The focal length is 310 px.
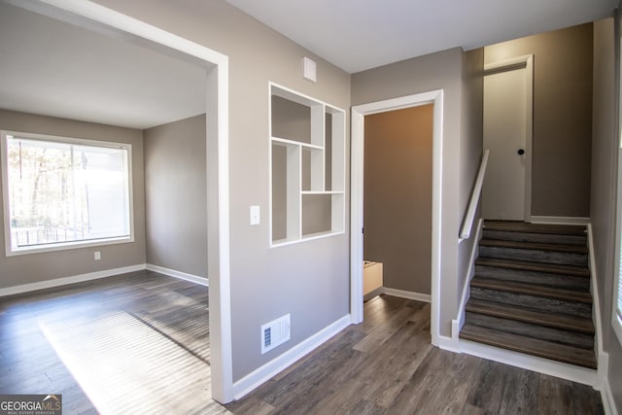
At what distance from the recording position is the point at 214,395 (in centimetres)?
201

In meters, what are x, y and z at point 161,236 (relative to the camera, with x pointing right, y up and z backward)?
(-2.57, -0.50, -5.32)

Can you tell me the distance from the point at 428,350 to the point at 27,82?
15.2 feet

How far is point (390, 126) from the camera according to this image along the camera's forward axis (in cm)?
397

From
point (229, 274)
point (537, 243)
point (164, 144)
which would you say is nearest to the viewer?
point (229, 274)

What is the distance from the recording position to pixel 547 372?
2.28 metres

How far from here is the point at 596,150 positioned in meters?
2.71

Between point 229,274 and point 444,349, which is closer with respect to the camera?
point 229,274

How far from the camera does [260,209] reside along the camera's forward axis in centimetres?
217

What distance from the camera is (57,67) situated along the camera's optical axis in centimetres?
279

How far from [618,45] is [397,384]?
102 inches

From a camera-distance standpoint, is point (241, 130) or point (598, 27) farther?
point (598, 27)

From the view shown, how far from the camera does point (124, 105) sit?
4.03 m

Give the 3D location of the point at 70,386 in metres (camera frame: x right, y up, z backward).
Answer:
(-1.69, -1.26, -2.17)

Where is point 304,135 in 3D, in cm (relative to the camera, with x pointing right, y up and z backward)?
(-7, 81, -346)

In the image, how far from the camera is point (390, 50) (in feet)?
8.50

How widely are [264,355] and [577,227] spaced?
343 centimetres

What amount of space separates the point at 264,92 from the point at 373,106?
1242 millimetres

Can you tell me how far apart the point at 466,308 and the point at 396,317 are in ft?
2.61

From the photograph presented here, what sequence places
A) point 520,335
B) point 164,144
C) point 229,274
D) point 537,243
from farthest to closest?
1. point 164,144
2. point 537,243
3. point 520,335
4. point 229,274

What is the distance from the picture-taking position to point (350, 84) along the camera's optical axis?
313 centimetres

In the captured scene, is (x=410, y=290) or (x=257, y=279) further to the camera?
(x=410, y=290)

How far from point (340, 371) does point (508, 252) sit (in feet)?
6.96
